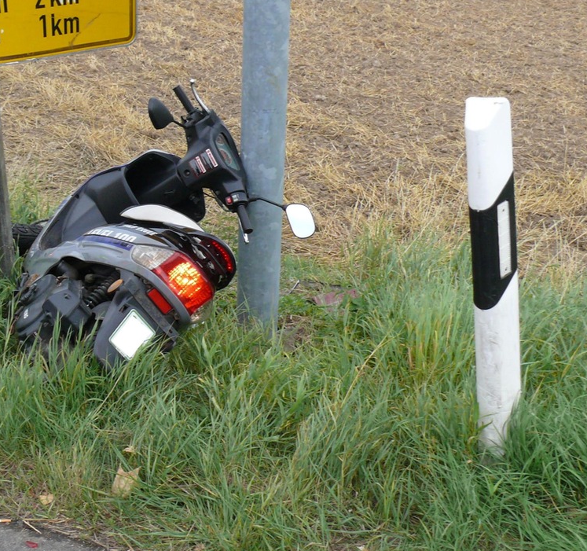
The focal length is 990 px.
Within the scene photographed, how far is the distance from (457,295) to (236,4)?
11320 millimetres

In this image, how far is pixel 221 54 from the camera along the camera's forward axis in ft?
35.7

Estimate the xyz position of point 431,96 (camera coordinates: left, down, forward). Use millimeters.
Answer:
(-1269, -1647, 9088)

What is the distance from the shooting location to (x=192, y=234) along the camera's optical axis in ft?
12.0

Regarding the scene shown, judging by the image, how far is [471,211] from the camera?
111 inches

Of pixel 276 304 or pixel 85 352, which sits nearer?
pixel 85 352

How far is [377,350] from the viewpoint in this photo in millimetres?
3620

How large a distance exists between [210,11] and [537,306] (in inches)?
422

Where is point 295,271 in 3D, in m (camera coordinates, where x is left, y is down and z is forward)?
(-0.01, -0.02, 4.88)

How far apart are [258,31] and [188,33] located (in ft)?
28.7

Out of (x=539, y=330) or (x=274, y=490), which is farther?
(x=539, y=330)

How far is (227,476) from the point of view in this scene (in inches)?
120

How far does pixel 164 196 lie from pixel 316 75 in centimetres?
623

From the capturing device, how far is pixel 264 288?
3978mm

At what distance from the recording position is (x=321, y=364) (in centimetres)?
363

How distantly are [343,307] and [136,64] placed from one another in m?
6.83

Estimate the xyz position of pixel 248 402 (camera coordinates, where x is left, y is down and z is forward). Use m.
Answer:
(0.15, 0.42, 3.27)

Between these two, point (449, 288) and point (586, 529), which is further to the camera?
point (449, 288)

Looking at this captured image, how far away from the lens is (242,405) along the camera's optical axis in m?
3.26

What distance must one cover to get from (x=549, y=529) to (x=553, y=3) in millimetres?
13172

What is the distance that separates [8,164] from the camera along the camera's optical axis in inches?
263

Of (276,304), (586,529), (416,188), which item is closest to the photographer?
(586,529)

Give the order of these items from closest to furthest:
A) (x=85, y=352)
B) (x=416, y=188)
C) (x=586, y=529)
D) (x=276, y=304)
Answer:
(x=586, y=529)
(x=85, y=352)
(x=276, y=304)
(x=416, y=188)
